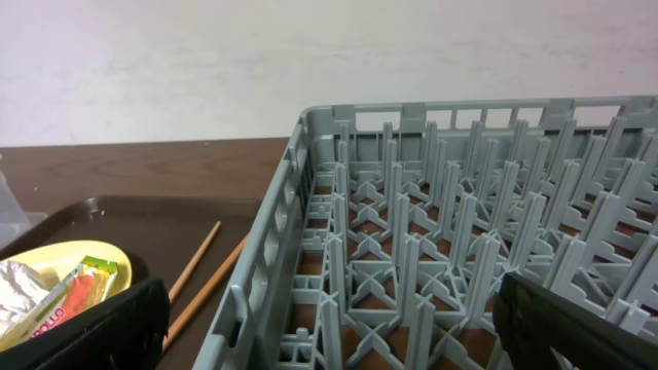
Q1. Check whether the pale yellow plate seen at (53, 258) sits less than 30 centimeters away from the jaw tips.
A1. Nope

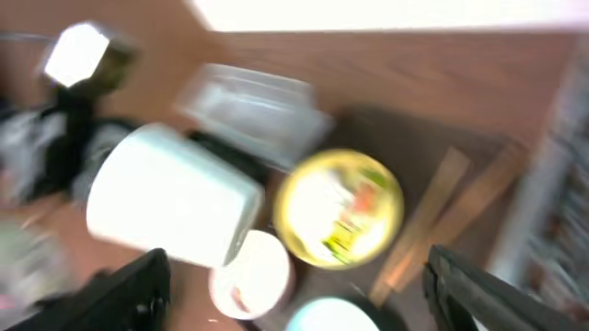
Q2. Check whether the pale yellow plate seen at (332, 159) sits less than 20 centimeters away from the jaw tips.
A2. Nope

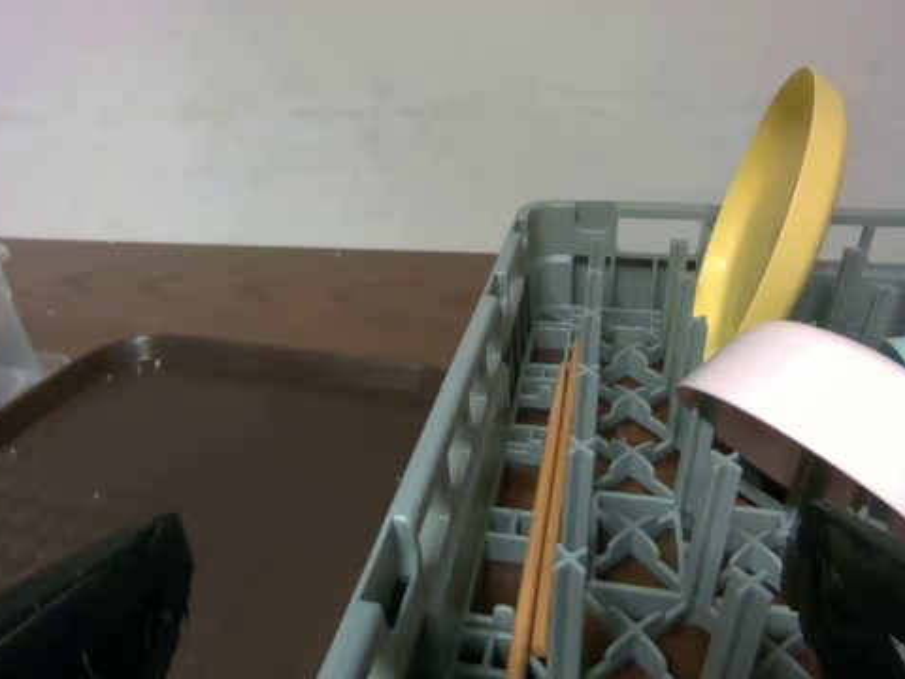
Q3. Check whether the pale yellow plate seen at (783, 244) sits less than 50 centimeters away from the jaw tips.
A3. Yep

